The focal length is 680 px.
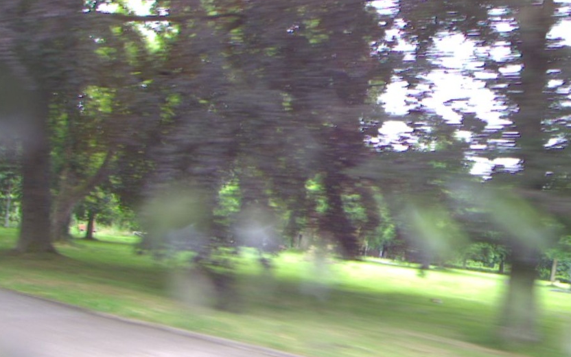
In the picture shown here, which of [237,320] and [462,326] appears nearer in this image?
[237,320]

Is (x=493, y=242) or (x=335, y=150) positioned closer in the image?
(x=493, y=242)

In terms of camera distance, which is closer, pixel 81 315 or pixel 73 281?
pixel 81 315

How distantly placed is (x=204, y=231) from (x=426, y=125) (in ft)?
14.8

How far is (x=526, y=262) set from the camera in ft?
35.2

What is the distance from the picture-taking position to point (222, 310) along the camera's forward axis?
11.5 metres

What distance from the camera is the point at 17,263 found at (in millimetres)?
16830

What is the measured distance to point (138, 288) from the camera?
13.8m

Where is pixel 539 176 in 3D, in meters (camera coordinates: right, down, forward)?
(3.59, -0.04, 9.36)

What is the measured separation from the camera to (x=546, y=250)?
11.0m

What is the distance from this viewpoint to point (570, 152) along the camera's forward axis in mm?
9742

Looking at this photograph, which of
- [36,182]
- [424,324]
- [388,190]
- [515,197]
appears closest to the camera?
[515,197]

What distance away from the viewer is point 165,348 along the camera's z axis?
28.2ft

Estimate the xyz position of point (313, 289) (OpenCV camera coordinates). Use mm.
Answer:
(832, 3115, 19649)

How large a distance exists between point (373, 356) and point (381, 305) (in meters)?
8.10

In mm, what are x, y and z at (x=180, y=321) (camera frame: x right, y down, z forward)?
(-1562, 2062, 10124)

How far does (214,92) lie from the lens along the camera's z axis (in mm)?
12315

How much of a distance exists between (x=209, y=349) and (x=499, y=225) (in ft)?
16.3

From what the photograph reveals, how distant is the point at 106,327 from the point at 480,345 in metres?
5.73

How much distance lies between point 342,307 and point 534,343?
507cm

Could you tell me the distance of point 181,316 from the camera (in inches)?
419

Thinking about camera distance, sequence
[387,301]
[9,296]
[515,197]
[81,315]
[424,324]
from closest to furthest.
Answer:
[515,197]
[81,315]
[9,296]
[424,324]
[387,301]

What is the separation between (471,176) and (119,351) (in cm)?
618
